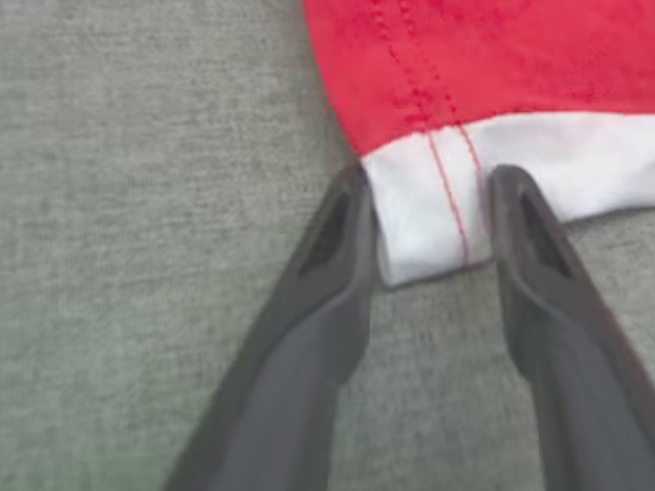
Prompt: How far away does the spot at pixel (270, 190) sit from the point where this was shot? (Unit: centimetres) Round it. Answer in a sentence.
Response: From the lens, the spot at pixel (270, 190) is about 11 centimetres away.

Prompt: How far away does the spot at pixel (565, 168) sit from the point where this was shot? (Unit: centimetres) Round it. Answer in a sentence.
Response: From the lens, the spot at pixel (565, 168) is about 11 centimetres away.

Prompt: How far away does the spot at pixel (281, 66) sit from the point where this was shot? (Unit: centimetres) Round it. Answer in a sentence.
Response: From the lens, the spot at pixel (281, 66) is about 12 centimetres away.

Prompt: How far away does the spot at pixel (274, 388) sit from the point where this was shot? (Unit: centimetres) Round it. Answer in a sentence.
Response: From the lens, the spot at pixel (274, 388) is about 7 centimetres away.

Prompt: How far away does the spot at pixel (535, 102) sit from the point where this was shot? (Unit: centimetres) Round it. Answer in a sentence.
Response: From the lens, the spot at pixel (535, 102) is about 11 centimetres away.

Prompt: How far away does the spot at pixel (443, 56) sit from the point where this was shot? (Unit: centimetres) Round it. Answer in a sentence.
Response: From the lens, the spot at pixel (443, 56) is about 11 centimetres away.

